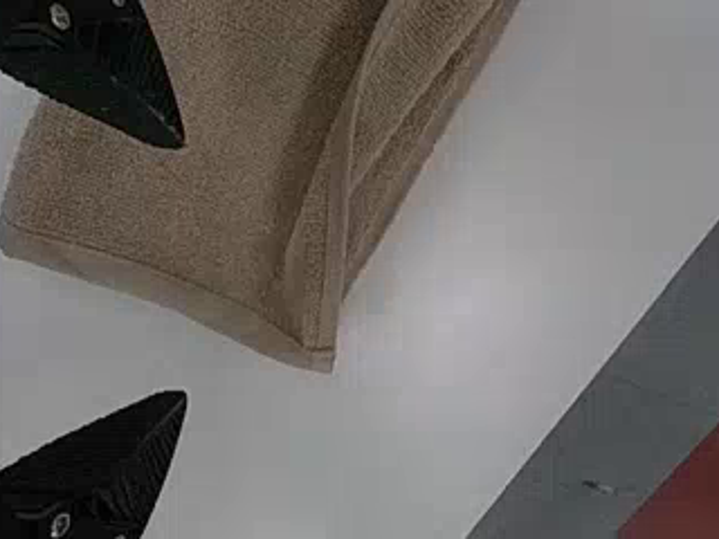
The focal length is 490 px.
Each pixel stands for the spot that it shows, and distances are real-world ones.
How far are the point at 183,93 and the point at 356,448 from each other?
23.6 cm

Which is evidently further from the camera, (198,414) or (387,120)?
(198,414)

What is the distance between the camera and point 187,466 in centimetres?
30.8

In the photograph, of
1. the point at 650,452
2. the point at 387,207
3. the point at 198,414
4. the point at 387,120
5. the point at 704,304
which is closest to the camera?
the point at 387,120

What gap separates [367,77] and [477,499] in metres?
0.312

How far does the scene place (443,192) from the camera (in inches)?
9.96

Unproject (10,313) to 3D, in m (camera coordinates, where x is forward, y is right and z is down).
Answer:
(0.251, -0.176, 0.022)

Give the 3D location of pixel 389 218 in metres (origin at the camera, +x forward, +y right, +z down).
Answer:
(0.245, 0.015, -0.025)

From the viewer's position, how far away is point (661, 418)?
1555mm

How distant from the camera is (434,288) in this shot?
0.910ft

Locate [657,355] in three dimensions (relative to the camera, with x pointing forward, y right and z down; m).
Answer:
(1.427, 0.897, 0.261)

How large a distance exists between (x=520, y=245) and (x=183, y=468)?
0.808ft

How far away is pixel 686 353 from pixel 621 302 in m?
1.435

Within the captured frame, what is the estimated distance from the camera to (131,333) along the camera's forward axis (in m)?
0.264

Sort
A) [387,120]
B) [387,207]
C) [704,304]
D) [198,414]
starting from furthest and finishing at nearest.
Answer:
[704,304] > [198,414] > [387,207] > [387,120]

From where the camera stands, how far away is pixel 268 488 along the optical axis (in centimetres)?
32.7

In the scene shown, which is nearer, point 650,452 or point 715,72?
point 715,72

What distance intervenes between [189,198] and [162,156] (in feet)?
0.070

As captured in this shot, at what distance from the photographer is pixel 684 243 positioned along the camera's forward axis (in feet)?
0.939

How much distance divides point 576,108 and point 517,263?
0.288 ft

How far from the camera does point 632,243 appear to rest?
28.1cm

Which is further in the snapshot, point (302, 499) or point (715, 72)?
point (302, 499)

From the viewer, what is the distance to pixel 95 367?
0.270 metres
